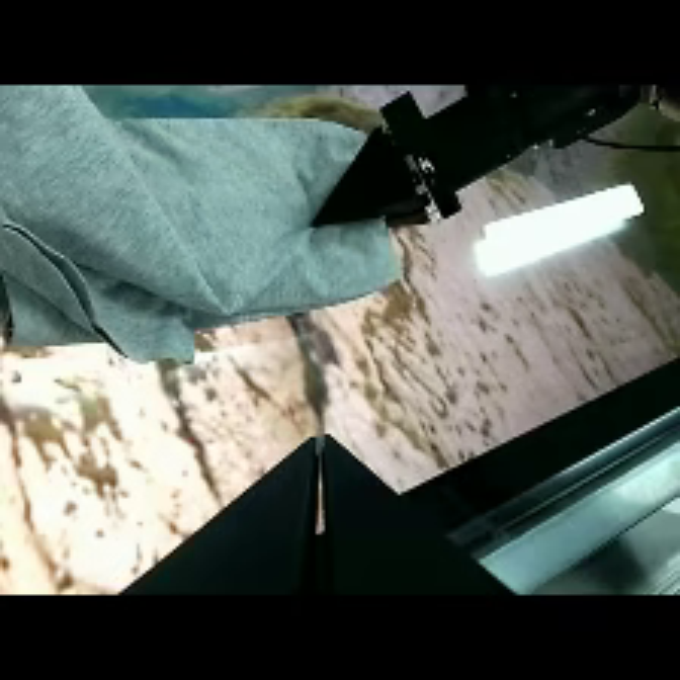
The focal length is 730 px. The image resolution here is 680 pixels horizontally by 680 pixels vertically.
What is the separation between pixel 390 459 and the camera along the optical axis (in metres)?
0.52

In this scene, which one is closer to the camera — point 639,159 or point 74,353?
point 74,353

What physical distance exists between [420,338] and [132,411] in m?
0.22

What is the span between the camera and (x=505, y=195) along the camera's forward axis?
0.62m

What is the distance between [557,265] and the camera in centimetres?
63.5

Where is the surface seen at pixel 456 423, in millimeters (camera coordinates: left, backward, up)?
(-105, -549, -54)

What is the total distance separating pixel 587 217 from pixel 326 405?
337 mm

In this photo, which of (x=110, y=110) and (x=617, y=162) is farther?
(x=617, y=162)

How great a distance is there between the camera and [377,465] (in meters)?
0.51

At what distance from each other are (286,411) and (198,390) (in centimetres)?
6.2

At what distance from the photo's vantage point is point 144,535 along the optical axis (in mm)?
431

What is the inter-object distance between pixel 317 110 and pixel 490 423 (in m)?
0.28

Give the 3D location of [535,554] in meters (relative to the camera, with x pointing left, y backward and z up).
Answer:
(-0.166, -0.554, -0.154)

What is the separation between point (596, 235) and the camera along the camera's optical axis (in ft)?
2.19

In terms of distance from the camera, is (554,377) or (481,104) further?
(554,377)

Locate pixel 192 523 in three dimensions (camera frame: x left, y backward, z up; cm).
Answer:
(7.6, -44.5, -10.5)

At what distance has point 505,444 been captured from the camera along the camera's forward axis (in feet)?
1.94

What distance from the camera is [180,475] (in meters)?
0.45

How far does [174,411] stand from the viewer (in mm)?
455

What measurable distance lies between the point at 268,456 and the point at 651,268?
0.44 metres

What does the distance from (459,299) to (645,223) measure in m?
0.26
